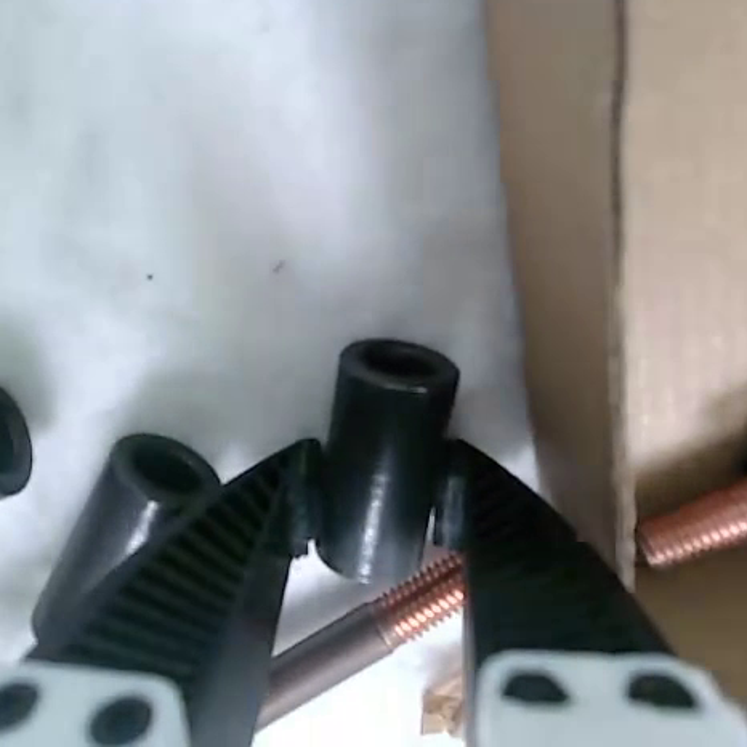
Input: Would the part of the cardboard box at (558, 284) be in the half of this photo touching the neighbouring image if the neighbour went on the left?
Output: no
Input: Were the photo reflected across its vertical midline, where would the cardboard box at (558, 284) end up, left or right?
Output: left
